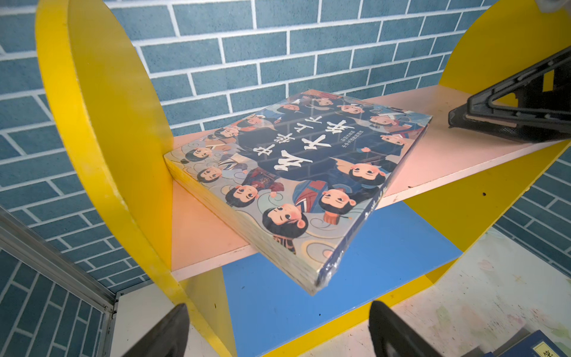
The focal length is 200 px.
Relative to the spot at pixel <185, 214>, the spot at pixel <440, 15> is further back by 11.5 inches.
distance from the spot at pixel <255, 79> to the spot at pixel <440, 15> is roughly 18.2 inches
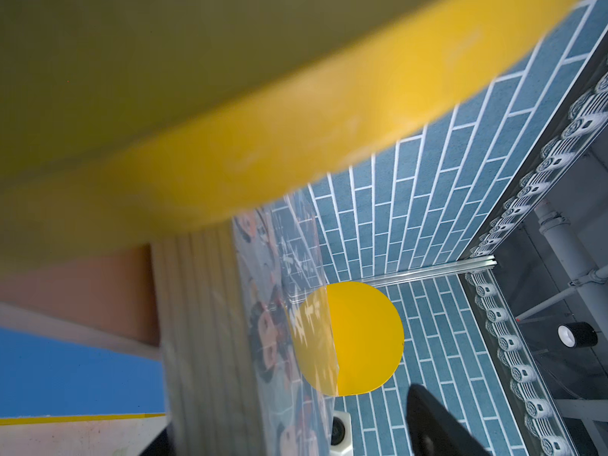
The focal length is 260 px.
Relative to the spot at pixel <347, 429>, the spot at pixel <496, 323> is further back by 20.9 inches.
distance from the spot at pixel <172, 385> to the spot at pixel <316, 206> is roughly 20.0 inches
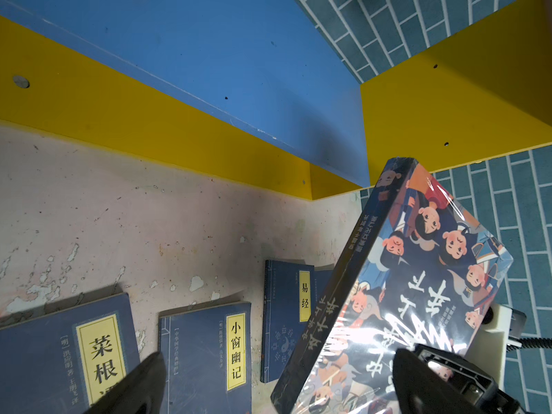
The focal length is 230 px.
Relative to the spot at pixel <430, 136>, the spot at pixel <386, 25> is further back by 5.8 inches.
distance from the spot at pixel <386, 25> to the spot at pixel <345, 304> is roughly 23.6 inches
